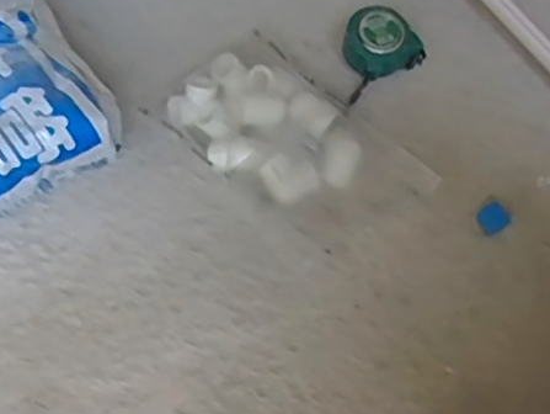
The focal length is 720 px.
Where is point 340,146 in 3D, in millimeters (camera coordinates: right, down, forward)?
(58, -54, 638)

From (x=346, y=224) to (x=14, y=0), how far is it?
0.34 metres

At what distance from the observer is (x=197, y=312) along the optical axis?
612mm

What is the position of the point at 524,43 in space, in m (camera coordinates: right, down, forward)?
(0.240, -0.156, 0.684)

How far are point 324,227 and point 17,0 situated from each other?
0.32 metres

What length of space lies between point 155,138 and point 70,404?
0.25 meters

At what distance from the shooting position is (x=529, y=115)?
67.6cm

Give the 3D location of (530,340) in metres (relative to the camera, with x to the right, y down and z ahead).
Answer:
(0.215, 0.112, 0.589)

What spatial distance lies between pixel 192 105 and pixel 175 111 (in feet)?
0.06

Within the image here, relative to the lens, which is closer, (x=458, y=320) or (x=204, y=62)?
(x=458, y=320)

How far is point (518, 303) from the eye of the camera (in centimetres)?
60.3

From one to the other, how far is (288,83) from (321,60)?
6.9 cm

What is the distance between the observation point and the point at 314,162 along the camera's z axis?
0.65 metres

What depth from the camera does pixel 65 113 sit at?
55.5cm

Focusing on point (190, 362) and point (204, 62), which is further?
point (204, 62)

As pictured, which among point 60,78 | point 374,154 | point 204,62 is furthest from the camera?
point 204,62

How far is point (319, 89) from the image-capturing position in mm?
666

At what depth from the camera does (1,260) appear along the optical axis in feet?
2.10

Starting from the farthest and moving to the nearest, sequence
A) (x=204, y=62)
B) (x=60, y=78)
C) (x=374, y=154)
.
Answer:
(x=204, y=62) → (x=374, y=154) → (x=60, y=78)

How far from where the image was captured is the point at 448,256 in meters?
0.62

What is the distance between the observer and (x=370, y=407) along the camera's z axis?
0.57 meters

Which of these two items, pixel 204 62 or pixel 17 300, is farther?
pixel 204 62

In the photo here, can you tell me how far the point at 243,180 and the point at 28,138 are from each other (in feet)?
0.60
